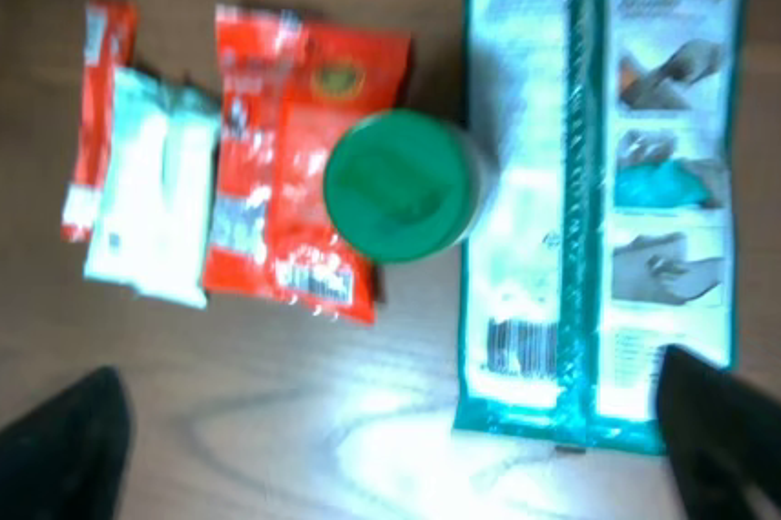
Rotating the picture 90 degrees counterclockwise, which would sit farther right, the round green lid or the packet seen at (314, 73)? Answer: the round green lid
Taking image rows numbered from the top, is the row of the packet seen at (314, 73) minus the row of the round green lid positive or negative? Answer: negative
